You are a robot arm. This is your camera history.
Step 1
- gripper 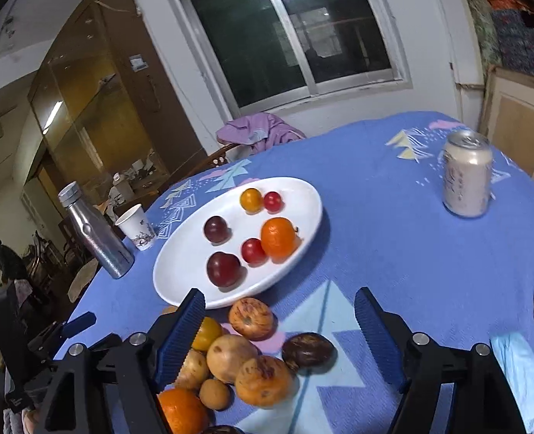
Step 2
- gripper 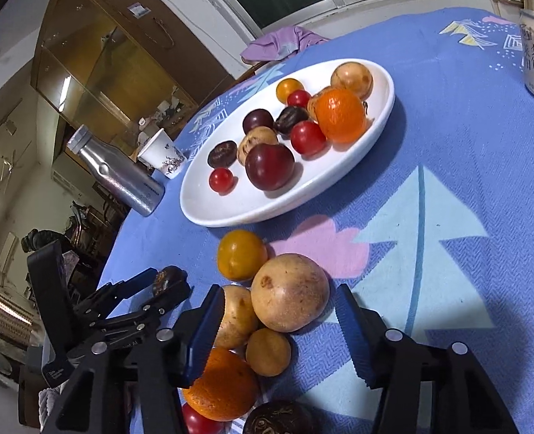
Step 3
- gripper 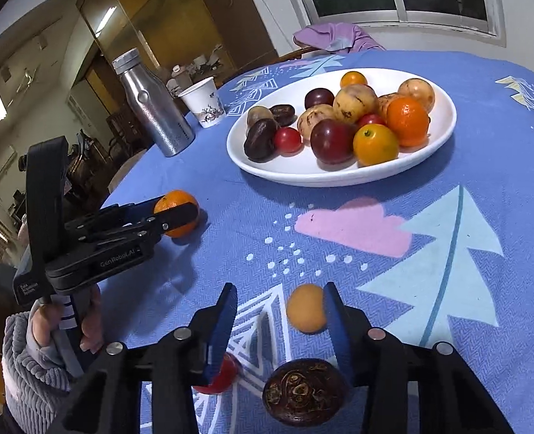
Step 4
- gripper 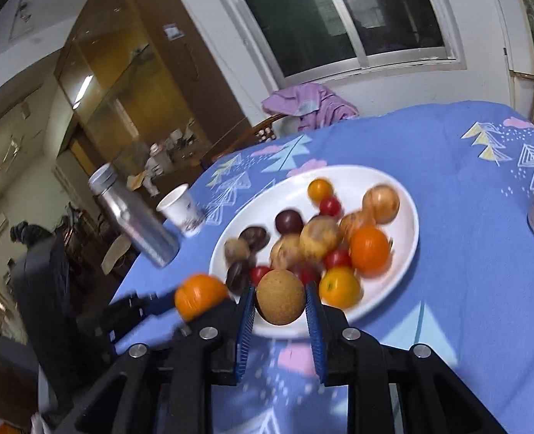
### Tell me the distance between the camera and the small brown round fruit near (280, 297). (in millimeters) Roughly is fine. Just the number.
109

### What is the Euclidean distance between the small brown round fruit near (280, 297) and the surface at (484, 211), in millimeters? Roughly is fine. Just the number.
274

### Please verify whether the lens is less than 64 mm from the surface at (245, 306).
Nope

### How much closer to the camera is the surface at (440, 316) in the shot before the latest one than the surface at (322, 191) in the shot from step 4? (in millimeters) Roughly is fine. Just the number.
208

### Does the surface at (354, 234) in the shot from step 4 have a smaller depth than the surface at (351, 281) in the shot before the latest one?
Nope

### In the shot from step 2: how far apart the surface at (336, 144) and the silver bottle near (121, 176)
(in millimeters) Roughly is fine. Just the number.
359

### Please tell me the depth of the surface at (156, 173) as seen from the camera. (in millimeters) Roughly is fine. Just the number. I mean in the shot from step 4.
1369

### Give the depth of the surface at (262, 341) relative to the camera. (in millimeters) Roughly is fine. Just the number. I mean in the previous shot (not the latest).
142

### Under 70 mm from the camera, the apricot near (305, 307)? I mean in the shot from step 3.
Nope

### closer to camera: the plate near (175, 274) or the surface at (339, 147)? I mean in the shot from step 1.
plate near (175, 274)

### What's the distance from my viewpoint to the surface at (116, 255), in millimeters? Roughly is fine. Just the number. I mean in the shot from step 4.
1569

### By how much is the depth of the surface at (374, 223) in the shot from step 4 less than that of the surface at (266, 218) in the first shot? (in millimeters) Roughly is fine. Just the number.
123

